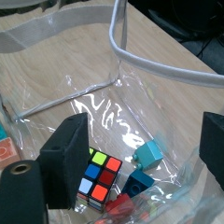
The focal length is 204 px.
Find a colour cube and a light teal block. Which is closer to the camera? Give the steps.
Colour cube: pixel (98, 179), depth ~ 23.5 cm
Light teal block: pixel (150, 154), depth ~ 29.3 cm
Compare the depths: 23.5 < 29.3
Answer: colour cube
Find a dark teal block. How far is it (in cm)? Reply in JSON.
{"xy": [138, 183], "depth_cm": 26.9}
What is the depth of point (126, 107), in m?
0.376
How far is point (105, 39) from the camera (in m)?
0.489
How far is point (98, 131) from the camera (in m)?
0.339
